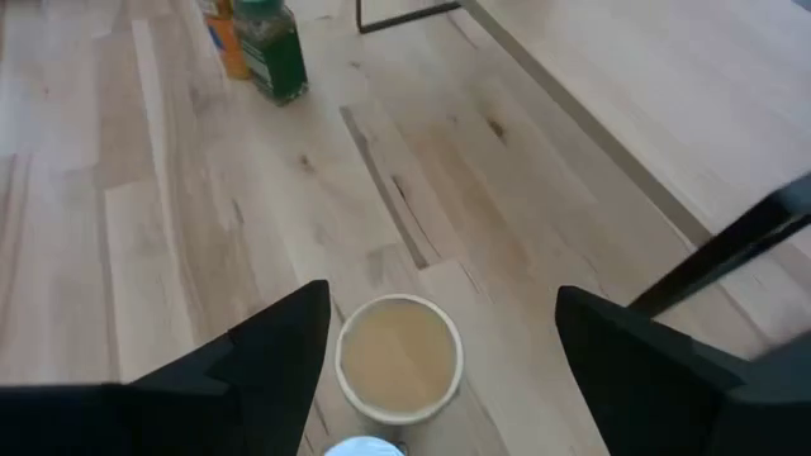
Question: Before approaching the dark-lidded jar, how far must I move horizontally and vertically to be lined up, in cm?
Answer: left: 12.3 cm; up: 8.7 cm

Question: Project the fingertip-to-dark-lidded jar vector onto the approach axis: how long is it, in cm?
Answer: approx. 30.2 cm

